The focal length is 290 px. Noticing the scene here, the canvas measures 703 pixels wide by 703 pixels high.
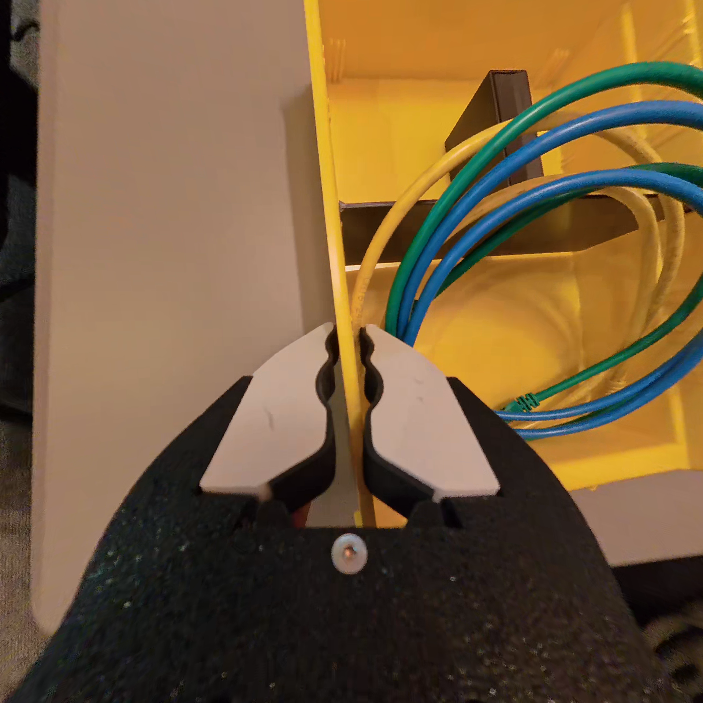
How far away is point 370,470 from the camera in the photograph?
2.88 inches

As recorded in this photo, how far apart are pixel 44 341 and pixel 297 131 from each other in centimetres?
20.6

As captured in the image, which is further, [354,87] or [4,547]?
[4,547]

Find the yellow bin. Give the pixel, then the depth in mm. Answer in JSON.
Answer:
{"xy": [494, 342], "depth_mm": 210}

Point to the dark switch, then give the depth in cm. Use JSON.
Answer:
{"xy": [483, 108], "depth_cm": 17.1}

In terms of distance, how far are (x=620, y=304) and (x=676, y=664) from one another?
0.319m

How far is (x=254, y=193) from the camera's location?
0.195 metres

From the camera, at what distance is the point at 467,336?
0.206 meters

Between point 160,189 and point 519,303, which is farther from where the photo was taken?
point 519,303

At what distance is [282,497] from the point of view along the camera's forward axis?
0.065m

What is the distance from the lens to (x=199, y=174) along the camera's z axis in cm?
19.1

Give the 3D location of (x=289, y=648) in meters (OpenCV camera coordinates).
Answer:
(-0.008, 0.040, 0.040)

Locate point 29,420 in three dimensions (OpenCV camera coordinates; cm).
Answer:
(-75.6, 16.3, 69.3)

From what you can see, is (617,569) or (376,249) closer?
(376,249)

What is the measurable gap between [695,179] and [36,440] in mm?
352

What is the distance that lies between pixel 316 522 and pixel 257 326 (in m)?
0.135

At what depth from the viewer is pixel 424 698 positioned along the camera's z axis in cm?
3.6

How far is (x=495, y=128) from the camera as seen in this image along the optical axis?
11.3 cm

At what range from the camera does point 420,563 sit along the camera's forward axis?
4.8cm
